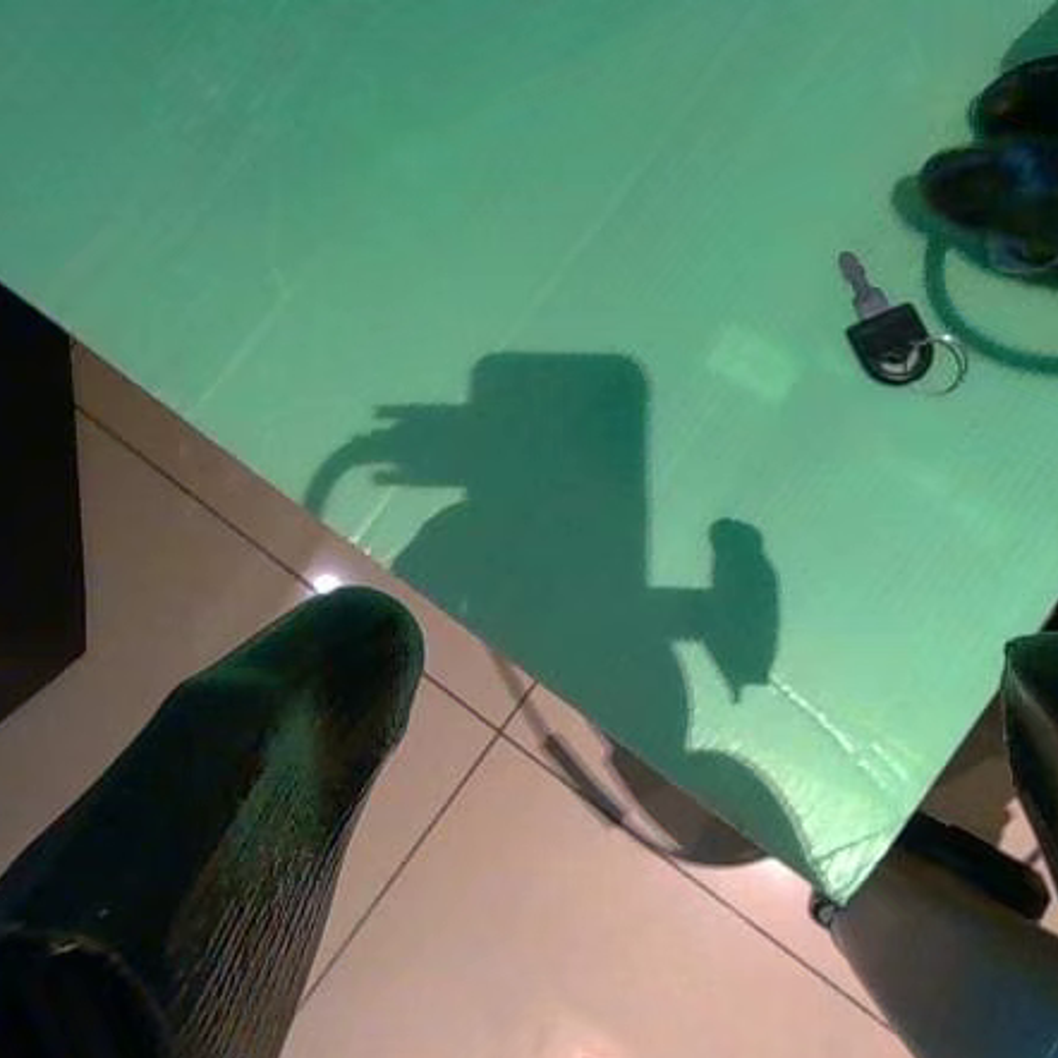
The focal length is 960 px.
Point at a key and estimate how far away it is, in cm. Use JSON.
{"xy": [891, 341], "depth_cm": 25.6}
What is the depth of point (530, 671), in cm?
25.6
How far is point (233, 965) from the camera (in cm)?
6.7
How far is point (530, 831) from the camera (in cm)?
78.3
